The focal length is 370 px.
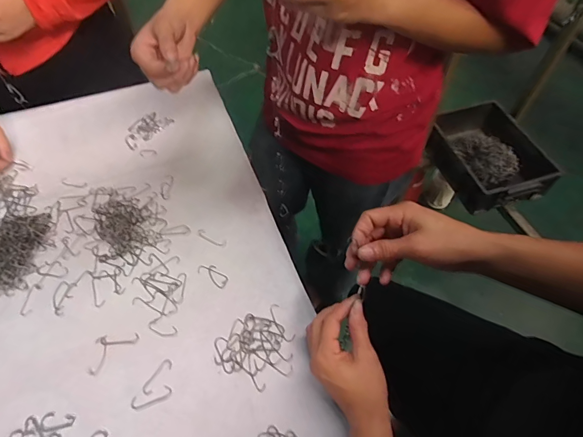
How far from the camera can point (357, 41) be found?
46.3 cm

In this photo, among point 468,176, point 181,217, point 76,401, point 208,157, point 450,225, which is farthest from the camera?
point 468,176

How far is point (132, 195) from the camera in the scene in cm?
56.6

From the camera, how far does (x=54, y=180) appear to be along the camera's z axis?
0.585 metres

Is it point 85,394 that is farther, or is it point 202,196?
point 202,196

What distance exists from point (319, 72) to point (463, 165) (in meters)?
0.703

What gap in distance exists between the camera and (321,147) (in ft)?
2.113

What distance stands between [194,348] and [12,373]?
8.12 inches

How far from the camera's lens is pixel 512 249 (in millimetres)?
338

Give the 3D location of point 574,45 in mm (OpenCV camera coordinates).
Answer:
(1457, -892, 1891)

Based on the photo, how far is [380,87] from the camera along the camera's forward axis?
1.665ft

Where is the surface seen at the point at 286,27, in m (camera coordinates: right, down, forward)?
(-0.007, -0.286, 0.551)

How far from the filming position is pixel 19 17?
563 millimetres

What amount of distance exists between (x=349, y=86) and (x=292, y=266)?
0.265m

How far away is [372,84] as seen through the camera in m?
0.507

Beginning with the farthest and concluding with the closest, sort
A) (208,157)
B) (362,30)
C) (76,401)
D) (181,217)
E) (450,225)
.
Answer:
(208,157), (181,217), (362,30), (76,401), (450,225)

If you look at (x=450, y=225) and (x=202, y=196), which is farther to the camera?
(x=202, y=196)

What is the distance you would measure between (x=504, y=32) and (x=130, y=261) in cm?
55.6

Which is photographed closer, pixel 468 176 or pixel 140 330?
pixel 140 330

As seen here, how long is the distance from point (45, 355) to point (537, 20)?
68.7cm

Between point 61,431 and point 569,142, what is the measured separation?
7.169ft

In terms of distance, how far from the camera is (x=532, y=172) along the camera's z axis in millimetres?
1045

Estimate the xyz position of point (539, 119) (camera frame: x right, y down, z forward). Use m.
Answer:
(1.234, -0.494, 1.826)
